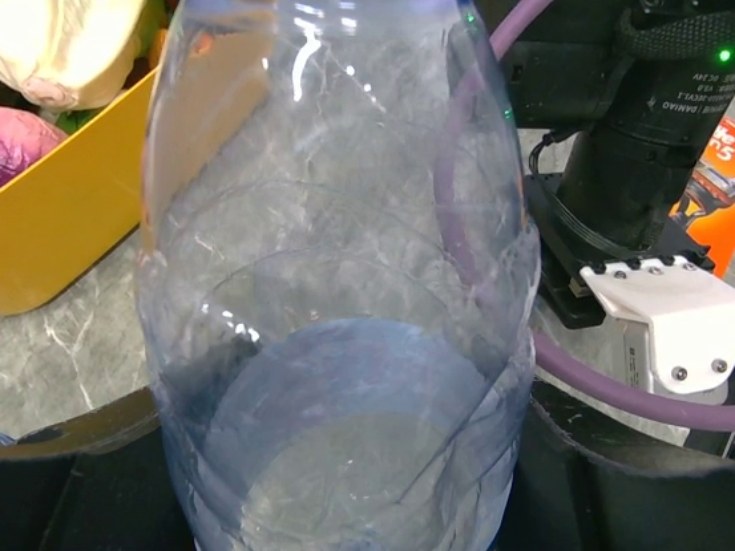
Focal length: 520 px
Do you think the spot at (560, 250) or the spot at (140, 195) is closer to the camera?
a. the spot at (140, 195)
b. the spot at (560, 250)

b.

Do you think the spot at (55, 414) or the spot at (694, 5) is closer to the camera?
a. the spot at (55, 414)
b. the spot at (694, 5)

b.

Do you think the spot at (582, 5) or the spot at (689, 320) is closer to the camera?
a. the spot at (689, 320)
b. the spot at (582, 5)

b.

Estimate how far the spot at (694, 5) lies from the spot at (689, 320) in the physical scene.
a. 11.6 cm
b. 6.8 cm

a.

The spot at (60, 363) is how far from the camera?
a. 33.7 cm
b. 24.0 cm

a.

How much is the distance from the spot at (55, 414) to the spot at (582, 5)?
a. 23.7 cm
b. 35.2 cm

b.

